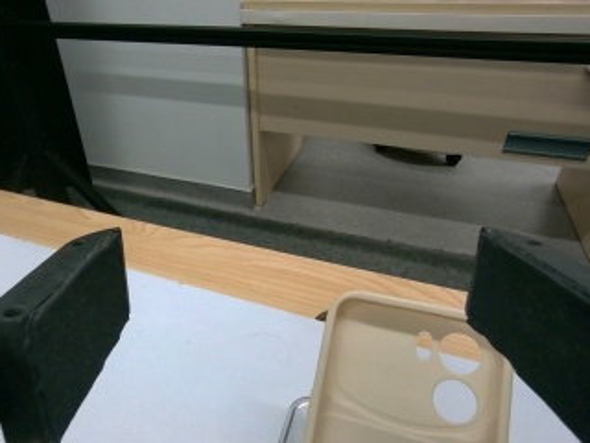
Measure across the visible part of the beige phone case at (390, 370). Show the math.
Actual span ≈ 8.1 cm
Endpoints: (320, 366), (511, 378)
Apparent span = √((511 − 320)² + (378 − 366)²) = 191 px
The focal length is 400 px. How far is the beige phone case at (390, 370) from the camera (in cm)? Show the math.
Depth = focal length × actual span ÷ apparent span = 400 × 8.1 ÷ 191 = 17.0 cm
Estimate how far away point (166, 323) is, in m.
0.332
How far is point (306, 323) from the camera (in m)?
0.327
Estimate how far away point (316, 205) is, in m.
1.639
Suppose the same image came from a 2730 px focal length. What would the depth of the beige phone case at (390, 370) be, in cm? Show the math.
Depth = focal length × actual span ÷ apparent span = 2730 × 8.1 ÷ 191 = 115.8 cm
